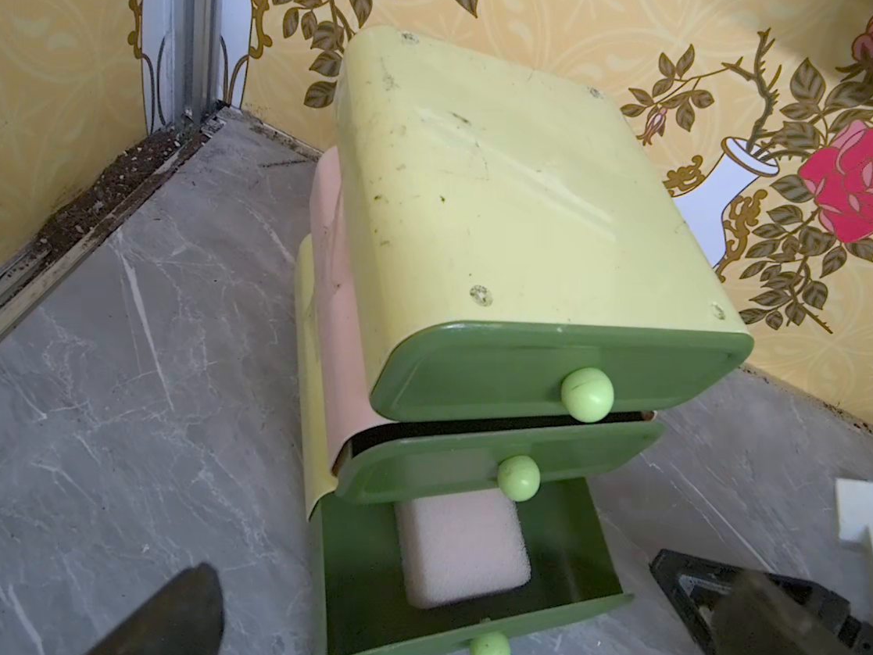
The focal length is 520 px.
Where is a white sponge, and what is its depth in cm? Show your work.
Location: (464, 552)
Edges: (401, 557), (522, 534)
Span in the image = √((522 - 401)² + (557 - 534)²) = 123 px
Physical span ≈ 7.4 cm
Distance = focal length × physical span / span in the image = 520 × 7.4 / 123 = 31.3 cm
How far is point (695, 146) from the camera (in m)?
0.517
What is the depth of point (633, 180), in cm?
30.4
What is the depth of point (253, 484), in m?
0.348
